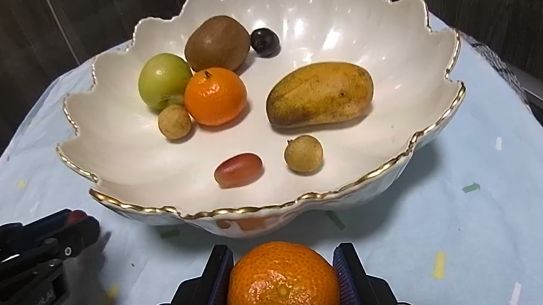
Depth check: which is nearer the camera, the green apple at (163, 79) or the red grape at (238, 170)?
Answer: The red grape
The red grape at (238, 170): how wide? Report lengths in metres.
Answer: Roughly 0.02 m
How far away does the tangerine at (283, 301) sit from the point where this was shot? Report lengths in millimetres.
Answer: Roughly 91 mm
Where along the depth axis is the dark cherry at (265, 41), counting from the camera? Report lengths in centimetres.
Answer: Roughly 28 cm
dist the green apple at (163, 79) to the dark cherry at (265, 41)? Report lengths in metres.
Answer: Roughly 0.10 m
